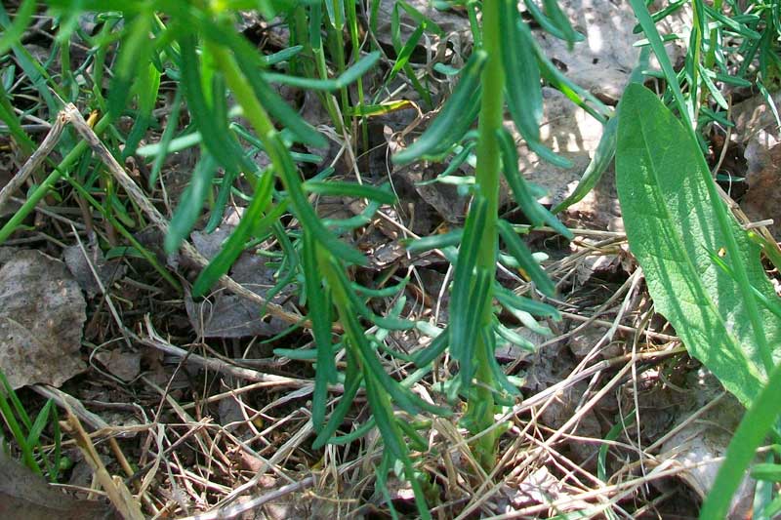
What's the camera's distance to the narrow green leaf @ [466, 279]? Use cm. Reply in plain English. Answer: The narrow green leaf @ [466, 279] lies at roughly 33.4 centimeters from the camera.
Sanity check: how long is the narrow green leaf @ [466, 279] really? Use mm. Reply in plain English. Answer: The physical length of the narrow green leaf @ [466, 279] comes to roughly 48 millimeters.
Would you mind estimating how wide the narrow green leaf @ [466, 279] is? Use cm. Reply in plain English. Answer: A gripper closing on the narrow green leaf @ [466, 279] needs an opening of about 0.5 centimeters.
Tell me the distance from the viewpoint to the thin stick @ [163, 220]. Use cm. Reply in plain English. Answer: The thin stick @ [163, 220] is at a depth of 43.1 centimeters.
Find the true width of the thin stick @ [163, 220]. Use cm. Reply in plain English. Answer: A grasp on the thin stick @ [163, 220] requires a jaw opening of about 0.4 centimeters.
